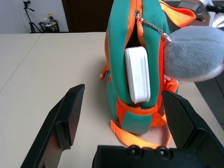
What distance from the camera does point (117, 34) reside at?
17.6cm

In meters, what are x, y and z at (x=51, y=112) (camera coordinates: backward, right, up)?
(-0.083, -0.036, -0.017)

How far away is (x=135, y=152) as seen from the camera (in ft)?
0.203

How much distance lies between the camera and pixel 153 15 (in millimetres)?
172

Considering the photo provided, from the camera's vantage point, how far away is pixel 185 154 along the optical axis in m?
0.061

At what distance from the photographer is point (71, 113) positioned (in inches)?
3.36

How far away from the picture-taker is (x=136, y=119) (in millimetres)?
231

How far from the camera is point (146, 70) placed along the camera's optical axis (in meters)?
0.184

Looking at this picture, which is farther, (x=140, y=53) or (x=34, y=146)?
(x=140, y=53)

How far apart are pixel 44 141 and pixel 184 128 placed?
0.082 metres

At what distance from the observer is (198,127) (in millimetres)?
77

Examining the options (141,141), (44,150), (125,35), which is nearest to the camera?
(44,150)

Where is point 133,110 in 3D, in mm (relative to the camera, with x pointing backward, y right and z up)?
(-219, 35, -41)

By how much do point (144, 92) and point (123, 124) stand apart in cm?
9.3

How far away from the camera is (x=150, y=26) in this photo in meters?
0.171

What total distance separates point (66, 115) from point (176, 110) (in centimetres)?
7.6

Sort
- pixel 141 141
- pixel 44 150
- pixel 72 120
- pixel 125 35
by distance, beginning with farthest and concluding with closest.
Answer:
pixel 141 141, pixel 125 35, pixel 72 120, pixel 44 150

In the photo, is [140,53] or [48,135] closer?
[48,135]

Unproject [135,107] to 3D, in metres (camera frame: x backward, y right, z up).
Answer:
(-0.221, 0.037, -0.037)

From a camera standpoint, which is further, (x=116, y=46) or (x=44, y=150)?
(x=116, y=46)

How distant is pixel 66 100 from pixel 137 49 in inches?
4.66

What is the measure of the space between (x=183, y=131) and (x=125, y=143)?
0.674ft

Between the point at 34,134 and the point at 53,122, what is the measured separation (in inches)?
11.26
